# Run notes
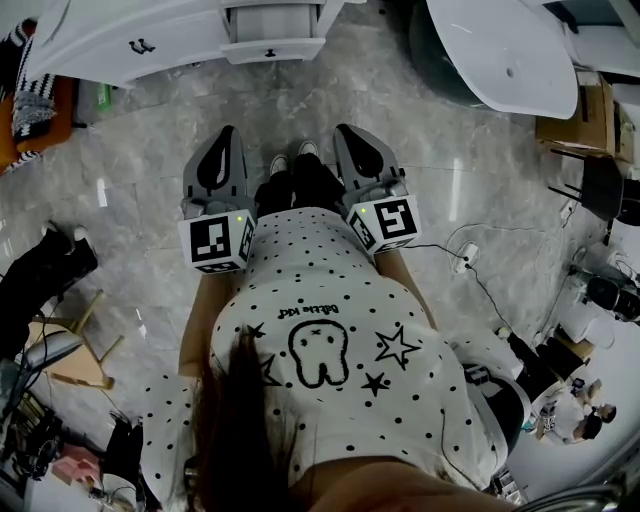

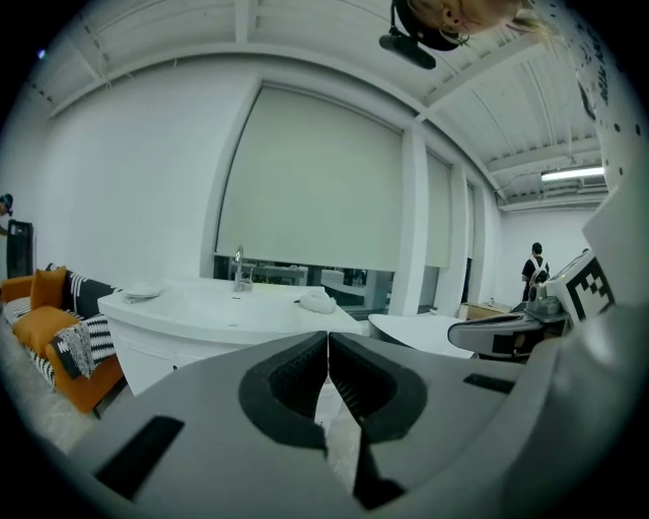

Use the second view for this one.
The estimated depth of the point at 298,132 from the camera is 3.3 ft.
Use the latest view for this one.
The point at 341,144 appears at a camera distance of 3.7 ft.
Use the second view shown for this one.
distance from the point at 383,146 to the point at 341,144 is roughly 1.5 ft
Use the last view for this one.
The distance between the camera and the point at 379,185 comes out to 4.2 ft.
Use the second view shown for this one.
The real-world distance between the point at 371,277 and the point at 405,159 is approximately 4.5 ft.
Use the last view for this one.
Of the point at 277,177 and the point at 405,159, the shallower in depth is the point at 277,177.
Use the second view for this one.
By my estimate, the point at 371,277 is 5.7 ft from the camera.
